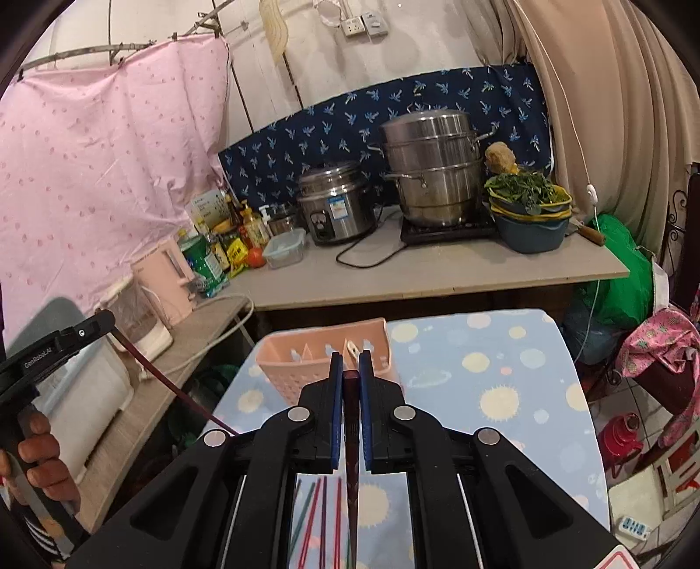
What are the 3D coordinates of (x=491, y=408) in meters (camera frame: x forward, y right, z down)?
(0.335, 0.205, 0.168)

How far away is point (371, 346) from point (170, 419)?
0.744m

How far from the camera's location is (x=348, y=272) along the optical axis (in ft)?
2.446

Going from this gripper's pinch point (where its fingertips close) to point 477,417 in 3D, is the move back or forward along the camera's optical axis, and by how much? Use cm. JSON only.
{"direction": "forward", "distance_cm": 20.2}

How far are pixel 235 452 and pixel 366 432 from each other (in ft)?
0.133

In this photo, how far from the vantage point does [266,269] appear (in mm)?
943

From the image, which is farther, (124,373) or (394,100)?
(394,100)

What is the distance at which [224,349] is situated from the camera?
0.834m

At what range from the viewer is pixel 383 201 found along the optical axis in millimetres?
1112

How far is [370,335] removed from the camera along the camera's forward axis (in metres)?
0.372

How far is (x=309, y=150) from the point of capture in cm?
101.4

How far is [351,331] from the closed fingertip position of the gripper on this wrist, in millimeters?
245

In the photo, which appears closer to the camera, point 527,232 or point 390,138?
point 527,232

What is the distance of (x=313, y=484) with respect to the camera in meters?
0.315

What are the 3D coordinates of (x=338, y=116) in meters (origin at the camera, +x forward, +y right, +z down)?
(0.897, -0.053, -0.694)

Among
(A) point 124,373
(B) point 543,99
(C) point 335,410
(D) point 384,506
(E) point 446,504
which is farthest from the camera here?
(B) point 543,99

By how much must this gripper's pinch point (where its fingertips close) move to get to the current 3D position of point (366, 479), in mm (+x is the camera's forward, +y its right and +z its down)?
(176, 19, 213)

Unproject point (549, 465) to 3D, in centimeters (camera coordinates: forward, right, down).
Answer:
(22.4, 25.3, 22.0)

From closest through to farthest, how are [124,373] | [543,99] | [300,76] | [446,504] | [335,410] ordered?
[446,504], [335,410], [124,373], [543,99], [300,76]

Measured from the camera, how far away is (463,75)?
2.257 feet

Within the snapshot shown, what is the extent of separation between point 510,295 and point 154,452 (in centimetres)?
121.3

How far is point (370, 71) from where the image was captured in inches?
33.23

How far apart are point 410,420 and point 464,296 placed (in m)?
0.594

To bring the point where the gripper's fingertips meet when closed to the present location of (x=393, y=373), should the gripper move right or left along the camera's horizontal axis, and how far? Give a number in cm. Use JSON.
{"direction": "right", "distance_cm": 5.4}

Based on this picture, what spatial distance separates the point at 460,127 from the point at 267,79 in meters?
0.956

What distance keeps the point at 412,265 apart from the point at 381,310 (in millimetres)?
143

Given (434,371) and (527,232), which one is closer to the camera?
(434,371)
